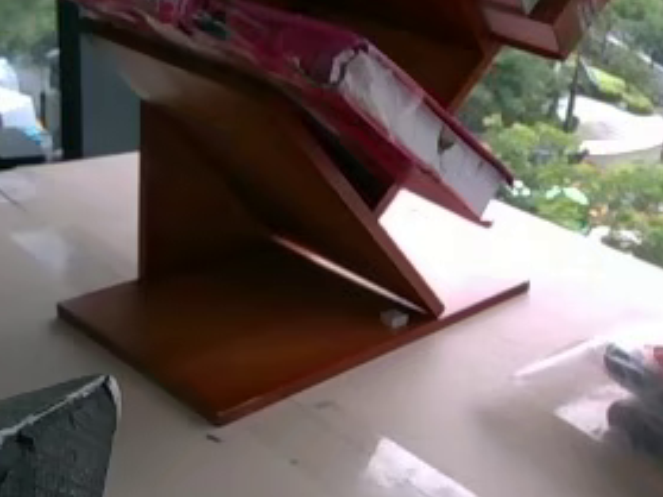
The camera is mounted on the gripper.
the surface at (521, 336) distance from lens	60.1 cm.
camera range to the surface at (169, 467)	44.5 cm.
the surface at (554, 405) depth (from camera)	52.0 cm.
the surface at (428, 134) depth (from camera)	43.9 cm.
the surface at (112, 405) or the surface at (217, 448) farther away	The surface at (217, 448).
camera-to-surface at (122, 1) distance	47.5 cm.
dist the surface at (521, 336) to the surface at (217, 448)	23.1 cm.
